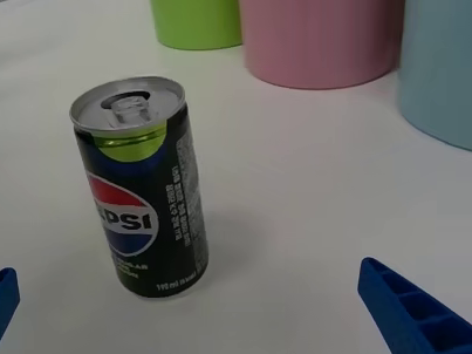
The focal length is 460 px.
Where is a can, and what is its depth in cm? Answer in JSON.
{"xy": [138, 160], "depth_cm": 19.4}
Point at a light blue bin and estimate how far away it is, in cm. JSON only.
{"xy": [436, 76], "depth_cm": 31.0}
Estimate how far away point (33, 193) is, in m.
0.34
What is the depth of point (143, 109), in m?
0.20
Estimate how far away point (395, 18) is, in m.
0.40
